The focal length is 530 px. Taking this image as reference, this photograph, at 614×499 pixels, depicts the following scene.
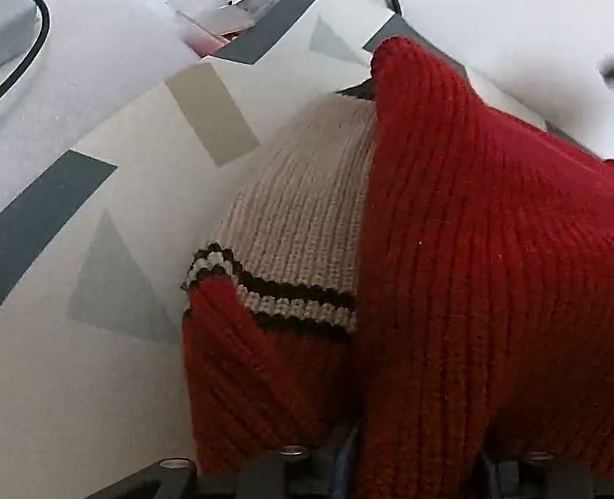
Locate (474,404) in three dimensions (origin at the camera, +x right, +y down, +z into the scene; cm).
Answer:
(3.7, 3.4, 11.2)

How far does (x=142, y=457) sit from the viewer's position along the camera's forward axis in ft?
0.59

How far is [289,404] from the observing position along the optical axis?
0.12 metres

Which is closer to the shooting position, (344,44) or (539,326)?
(539,326)

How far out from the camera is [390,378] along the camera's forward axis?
0.12 meters

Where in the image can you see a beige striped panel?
(306, 200)

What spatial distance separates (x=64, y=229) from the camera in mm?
220

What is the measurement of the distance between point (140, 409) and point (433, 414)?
12.4 centimetres

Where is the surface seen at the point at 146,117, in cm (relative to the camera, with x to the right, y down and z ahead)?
(-9.3, -7.6, 29.1)

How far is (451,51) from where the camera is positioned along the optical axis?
53.1cm

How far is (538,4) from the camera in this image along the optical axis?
466 mm

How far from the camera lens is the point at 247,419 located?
0.12m

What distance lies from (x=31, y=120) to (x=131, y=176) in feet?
0.22

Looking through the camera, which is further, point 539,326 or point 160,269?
point 160,269

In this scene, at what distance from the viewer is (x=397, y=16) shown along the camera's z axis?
0.53 metres

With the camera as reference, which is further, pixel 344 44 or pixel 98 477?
pixel 344 44

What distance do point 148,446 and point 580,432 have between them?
14.7 cm

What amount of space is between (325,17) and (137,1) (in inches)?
7.17
